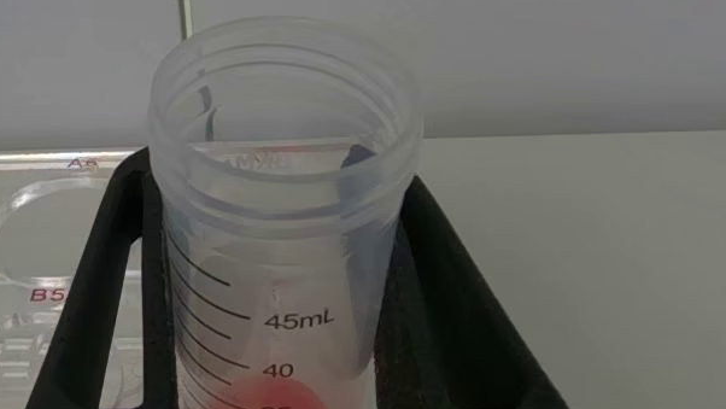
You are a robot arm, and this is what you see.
Q1. Is the point at (x=507, y=71) nearer than 200 millimetres to the camera or not? Return a boolean.
A1. false

Q2. Judging from the image, how far is the point at (x=51, y=39) from the point at (x=608, y=216)? A rough figure will do. Say it as you would aloud.
A2. two hundred two millimetres

Q3. Please report the distance between the lens and the point at (x=712, y=261). A rough figure will do. Say it as you would aloud.
A3. two hundred seventy-seven millimetres

Q4. Tell me the distance from the camera to the point at (x=51, y=39). A rough figure will do. Say it as you would aloud.
A4. two hundred fifty-three millimetres

Q5. Report the depth value at the point at (x=608, y=216). A rough figure will do. Say it as you would aloud.
A5. two hundred ninety millimetres

